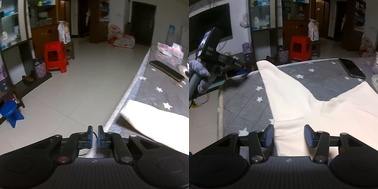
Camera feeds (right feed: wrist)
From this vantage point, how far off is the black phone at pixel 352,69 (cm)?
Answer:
36.0 centimeters
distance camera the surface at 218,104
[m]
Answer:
0.240 meters
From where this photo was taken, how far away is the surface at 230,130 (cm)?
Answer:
18.4 centimeters
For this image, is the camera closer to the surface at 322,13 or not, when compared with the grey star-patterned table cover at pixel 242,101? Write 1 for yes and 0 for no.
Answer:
0
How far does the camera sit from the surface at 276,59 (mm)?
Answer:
1830 millimeters
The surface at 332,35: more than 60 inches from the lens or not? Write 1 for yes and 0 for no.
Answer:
1
